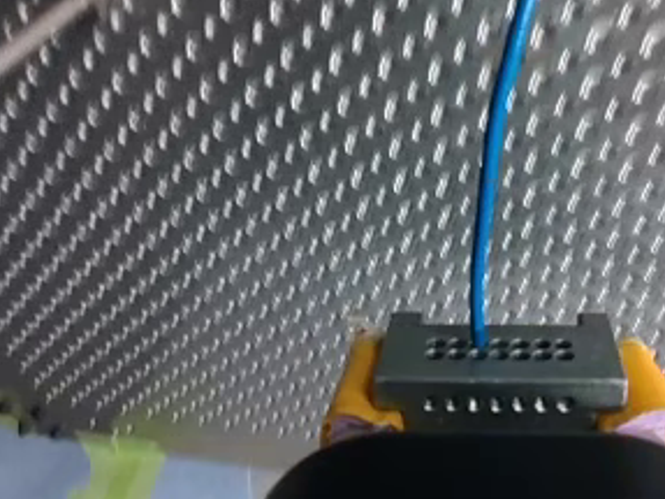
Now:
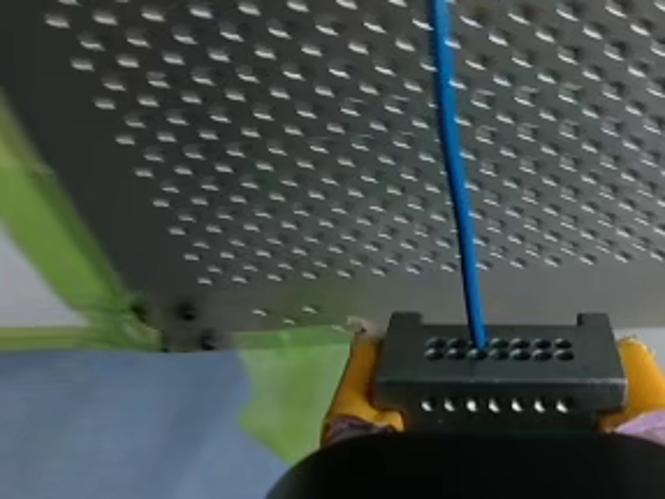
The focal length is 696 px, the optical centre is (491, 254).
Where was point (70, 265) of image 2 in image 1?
out of view
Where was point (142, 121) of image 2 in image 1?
out of view
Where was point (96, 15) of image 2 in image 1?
out of view
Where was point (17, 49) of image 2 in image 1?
out of view
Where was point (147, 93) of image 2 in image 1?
out of view
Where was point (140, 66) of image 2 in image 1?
out of view
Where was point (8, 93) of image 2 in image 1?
out of view
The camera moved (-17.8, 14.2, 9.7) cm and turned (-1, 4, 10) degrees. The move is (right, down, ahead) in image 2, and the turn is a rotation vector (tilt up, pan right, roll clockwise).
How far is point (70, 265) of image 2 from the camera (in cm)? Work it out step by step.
Match in image 1: out of view, so can't triangulate
Estimated depth ≈ 39.4 cm
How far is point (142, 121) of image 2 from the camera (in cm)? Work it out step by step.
Match in image 1: out of view, so can't triangulate
Estimated depth ≈ 32.7 cm
